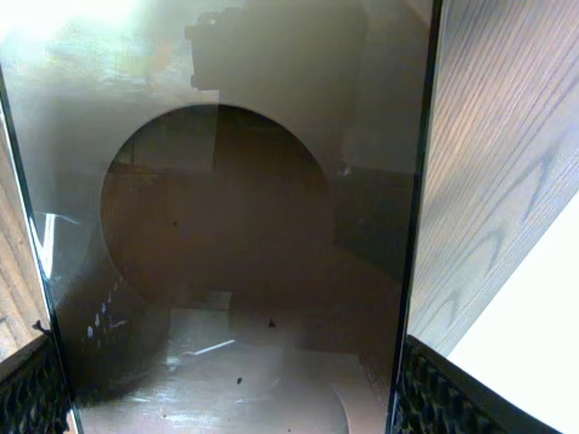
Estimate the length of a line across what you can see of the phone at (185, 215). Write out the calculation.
Real span ~ 7.8 cm
Endpoints: (27, 215), (417, 215)
Span in the image = 417 - 27 = 390 px
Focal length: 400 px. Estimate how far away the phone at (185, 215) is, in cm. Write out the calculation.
Distance from the camera = focal length * real span / span in the image = 400 * 7.8 / 390 = 8.0 cm
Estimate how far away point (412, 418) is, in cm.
7.8
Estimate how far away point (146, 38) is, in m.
0.070
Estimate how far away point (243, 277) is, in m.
0.082
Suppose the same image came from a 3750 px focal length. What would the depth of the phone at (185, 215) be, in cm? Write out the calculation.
Distance from the camera = focal length * real span / span in the image = 3750 * 7.8 / 390 = 75.0 cm
